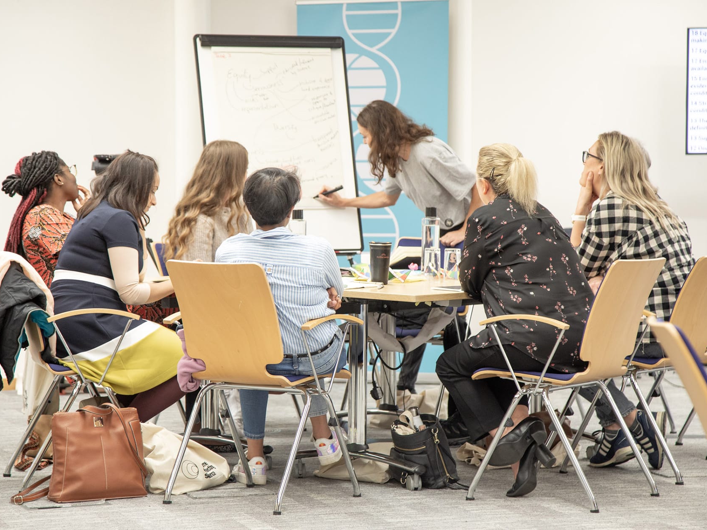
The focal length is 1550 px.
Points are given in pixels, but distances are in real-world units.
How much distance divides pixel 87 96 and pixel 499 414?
217 inches

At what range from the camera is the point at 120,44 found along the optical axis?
35.4 ft

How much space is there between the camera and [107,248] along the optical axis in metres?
6.02

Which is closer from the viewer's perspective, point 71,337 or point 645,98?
point 71,337

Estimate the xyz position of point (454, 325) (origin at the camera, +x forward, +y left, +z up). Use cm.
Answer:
(806, -53, -32)

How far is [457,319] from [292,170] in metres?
2.36

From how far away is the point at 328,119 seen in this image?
9.65 metres

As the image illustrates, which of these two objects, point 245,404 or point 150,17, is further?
point 150,17

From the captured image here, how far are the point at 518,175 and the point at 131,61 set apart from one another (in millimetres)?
5449

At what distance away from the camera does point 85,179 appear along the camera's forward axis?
1076 cm

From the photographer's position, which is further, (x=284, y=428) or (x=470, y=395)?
(x=284, y=428)

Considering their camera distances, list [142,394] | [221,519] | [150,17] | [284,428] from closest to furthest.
[221,519]
[142,394]
[284,428]
[150,17]

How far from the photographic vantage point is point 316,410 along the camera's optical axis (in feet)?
19.8

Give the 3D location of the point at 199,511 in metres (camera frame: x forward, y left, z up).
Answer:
(5.40, 0.53, -0.86)

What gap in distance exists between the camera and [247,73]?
31.4 feet

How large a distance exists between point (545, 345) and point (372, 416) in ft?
9.81

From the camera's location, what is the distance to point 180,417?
8495 mm

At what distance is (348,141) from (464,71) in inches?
69.2

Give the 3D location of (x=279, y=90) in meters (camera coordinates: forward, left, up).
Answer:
(9.66, 0.46, 1.09)

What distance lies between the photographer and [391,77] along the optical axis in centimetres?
1110

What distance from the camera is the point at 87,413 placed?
5518 mm

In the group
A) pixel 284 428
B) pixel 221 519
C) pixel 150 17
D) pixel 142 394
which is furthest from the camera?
pixel 150 17

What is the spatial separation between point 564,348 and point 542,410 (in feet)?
4.80
